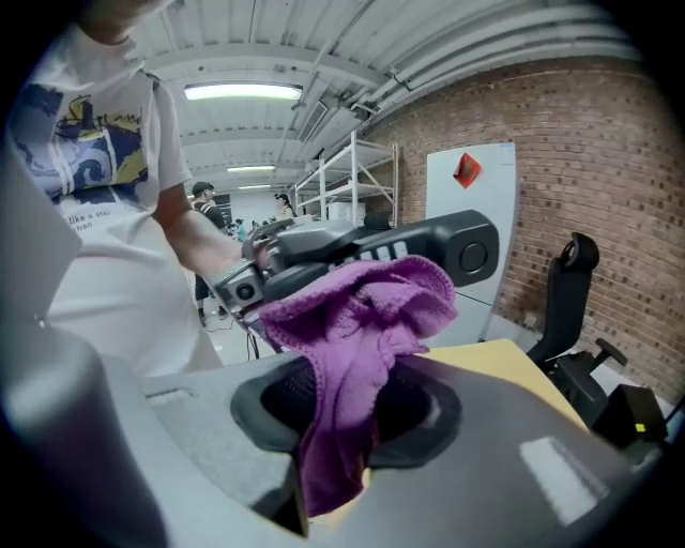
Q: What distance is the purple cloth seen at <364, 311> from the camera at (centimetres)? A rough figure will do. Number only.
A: 9
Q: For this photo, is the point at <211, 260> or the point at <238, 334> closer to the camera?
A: point at <211, 260>
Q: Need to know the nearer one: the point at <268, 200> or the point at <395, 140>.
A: point at <395, 140>
